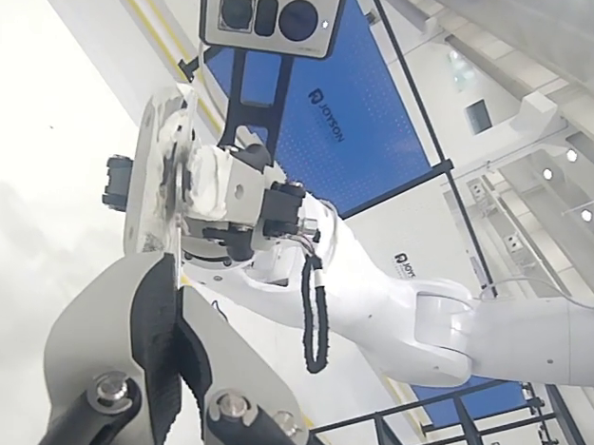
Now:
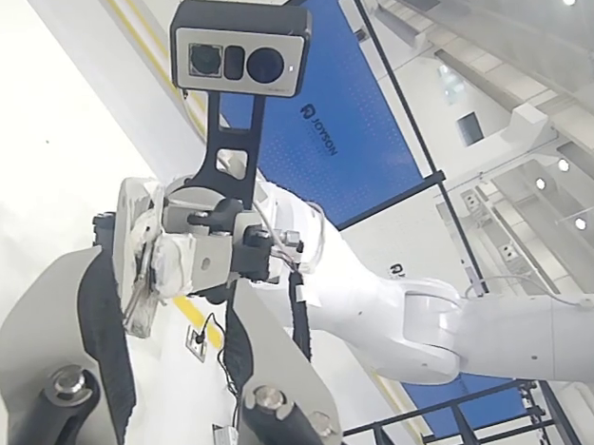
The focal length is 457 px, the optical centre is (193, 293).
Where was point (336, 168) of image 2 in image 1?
[343, 155]
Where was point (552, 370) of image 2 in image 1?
[568, 375]
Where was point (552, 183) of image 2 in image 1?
[560, 173]
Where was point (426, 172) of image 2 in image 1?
[434, 161]
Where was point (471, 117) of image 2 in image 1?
[480, 105]
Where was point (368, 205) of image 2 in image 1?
[374, 194]
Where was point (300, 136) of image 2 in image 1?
[307, 122]
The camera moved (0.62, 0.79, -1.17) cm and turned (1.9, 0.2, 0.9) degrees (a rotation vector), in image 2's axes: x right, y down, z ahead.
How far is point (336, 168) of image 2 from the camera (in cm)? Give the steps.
In image 1: (343, 155)
Lens distortion: small
Without the rotation = (343, 155) rotated by (-1.9, -0.2, -0.9) degrees = (338, 169)
Shift in x = 338 - 336 = 2 px, too small to triangulate
Depth by eye ≈ 319.0 cm
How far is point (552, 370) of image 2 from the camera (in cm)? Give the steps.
In image 1: (568, 375)
Lens distortion: too large to triangulate
Depth by eye ≈ 44.0 cm
